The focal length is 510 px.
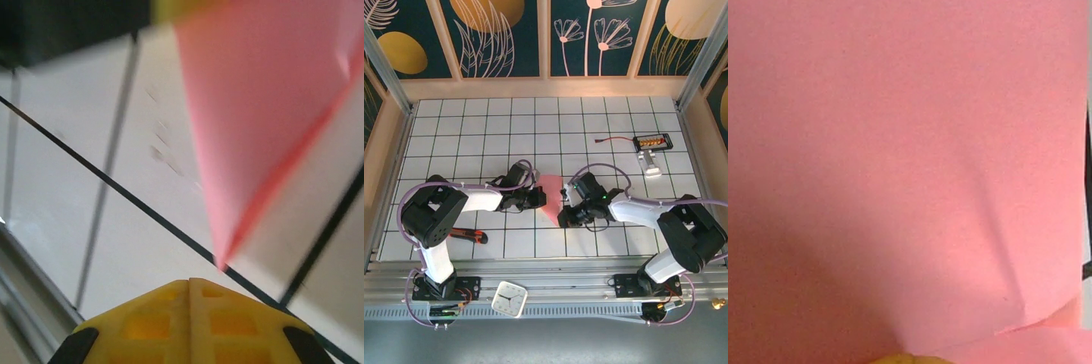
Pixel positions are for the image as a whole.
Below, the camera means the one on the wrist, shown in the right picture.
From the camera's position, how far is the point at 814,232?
0.269 feet

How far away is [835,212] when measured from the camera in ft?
0.276

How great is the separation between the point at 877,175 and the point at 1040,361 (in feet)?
0.208

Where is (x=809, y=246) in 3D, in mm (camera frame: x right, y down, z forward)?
(-16, 10, 81)

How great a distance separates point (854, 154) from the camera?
8.6 cm

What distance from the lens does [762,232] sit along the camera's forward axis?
77 mm

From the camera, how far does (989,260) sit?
10.6 centimetres

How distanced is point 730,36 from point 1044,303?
88 millimetres

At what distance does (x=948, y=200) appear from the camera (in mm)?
99

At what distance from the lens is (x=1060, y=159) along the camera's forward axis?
119 millimetres

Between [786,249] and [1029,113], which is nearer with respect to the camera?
[786,249]

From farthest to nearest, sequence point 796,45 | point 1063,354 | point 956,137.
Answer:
point 1063,354 > point 956,137 > point 796,45

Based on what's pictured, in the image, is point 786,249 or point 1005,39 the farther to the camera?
point 1005,39

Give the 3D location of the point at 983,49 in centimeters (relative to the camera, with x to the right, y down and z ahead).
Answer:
(1.5, -2.6, 10.2)

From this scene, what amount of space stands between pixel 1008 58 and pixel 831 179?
0.156ft

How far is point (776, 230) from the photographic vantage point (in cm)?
7.8

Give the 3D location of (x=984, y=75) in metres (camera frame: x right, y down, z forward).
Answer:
(0.015, -0.021, 0.103)

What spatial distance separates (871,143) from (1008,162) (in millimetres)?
35

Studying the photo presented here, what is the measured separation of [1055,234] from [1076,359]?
0.112 ft

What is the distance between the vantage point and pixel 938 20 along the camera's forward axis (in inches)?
3.73

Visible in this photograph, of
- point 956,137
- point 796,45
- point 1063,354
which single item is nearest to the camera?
point 796,45

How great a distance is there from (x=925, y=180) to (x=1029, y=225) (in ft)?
0.104

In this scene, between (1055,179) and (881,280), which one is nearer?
(881,280)
